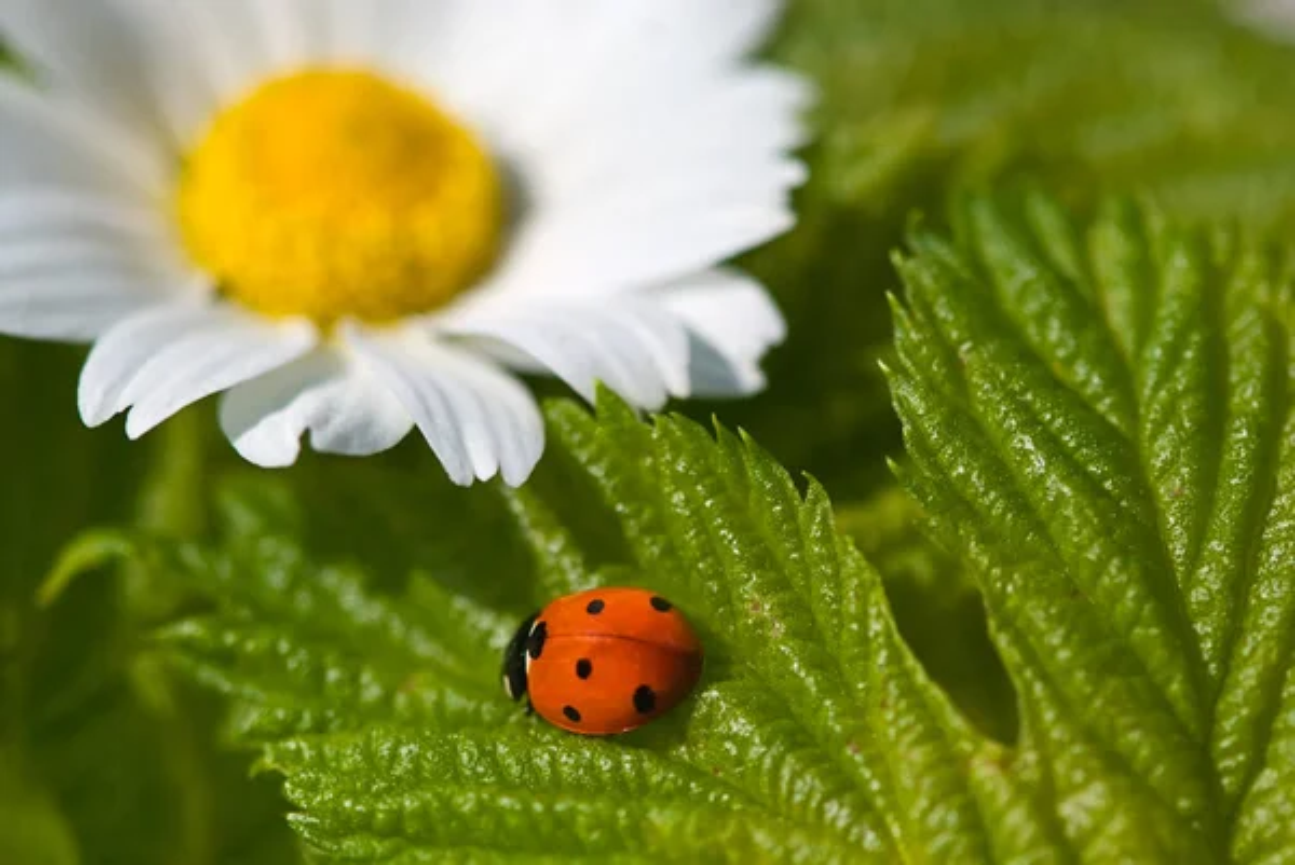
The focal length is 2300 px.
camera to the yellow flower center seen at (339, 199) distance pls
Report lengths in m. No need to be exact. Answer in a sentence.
Relative to the camera, the yellow flower center seen at (339, 199) sits at a depth of 0.09 m.
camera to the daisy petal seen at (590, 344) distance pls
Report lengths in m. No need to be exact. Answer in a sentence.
Relative to the camera, the daisy petal seen at (590, 344) sits at a depth of 0.09 m.
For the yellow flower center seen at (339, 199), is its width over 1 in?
No.
